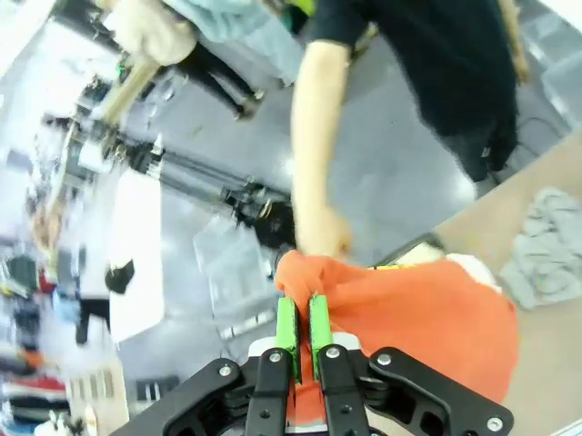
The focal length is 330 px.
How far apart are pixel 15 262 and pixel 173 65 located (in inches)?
181.18

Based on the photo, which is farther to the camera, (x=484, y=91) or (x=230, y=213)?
(x=230, y=213)

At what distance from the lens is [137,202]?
1.86 metres

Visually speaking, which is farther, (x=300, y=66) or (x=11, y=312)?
(x=11, y=312)

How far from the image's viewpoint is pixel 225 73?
2.60 meters

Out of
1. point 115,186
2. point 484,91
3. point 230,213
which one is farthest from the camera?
point 115,186

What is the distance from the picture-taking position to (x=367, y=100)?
2.10m

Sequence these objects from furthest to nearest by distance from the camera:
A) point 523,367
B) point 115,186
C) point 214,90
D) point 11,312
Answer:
point 11,312
point 115,186
point 214,90
point 523,367

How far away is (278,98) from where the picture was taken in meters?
2.69

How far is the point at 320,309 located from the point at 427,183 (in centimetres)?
173.6

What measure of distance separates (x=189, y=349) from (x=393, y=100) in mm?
2443

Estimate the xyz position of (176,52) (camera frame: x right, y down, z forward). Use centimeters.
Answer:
(-85.9, -127.5, 219.9)

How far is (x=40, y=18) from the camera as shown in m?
3.51

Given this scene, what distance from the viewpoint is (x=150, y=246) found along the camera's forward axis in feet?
5.28

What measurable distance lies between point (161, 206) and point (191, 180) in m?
0.61

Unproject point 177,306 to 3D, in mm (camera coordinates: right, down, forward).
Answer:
(-987, 775, 2740)

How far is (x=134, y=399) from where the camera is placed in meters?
2.16

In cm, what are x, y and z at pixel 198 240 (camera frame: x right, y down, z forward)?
(-72.1, 16.8, 255.5)

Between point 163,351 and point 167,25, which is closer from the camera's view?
point 167,25

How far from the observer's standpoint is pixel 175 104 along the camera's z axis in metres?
3.99

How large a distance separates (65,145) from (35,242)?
8.986ft

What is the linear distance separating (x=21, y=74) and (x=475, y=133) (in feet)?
20.96

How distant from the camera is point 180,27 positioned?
206.6 cm
